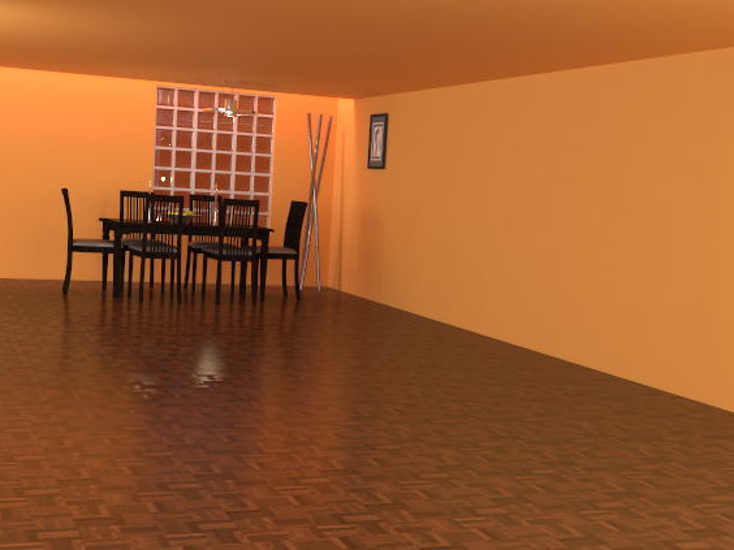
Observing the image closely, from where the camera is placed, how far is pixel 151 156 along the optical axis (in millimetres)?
10129

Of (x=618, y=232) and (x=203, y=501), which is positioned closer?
(x=203, y=501)

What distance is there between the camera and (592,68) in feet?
21.8

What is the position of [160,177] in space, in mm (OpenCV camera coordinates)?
(-1807, -853, 10189)

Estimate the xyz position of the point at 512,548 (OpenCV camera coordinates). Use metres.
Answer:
(0.39, 0.74, 3.09)

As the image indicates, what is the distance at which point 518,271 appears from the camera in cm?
737

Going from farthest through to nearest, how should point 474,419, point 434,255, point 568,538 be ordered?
1. point 434,255
2. point 474,419
3. point 568,538

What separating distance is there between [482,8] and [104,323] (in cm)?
353

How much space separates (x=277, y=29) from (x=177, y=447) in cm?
264

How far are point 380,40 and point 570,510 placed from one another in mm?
3294

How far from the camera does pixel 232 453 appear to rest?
4.00m

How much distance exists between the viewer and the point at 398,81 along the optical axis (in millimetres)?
8288

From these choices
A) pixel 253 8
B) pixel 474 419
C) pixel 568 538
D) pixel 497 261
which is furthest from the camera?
pixel 497 261

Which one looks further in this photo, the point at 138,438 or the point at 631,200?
the point at 631,200

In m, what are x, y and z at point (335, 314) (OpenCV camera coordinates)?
(-0.24, 0.29, 8.56)

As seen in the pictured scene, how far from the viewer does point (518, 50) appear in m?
6.11

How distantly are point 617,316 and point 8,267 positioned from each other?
18.4ft

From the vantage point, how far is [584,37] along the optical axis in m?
5.47

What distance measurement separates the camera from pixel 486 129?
787 cm

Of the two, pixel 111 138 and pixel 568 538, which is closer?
pixel 568 538

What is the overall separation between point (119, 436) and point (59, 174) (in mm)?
6122

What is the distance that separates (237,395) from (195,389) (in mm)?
221

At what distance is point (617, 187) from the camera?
635 cm
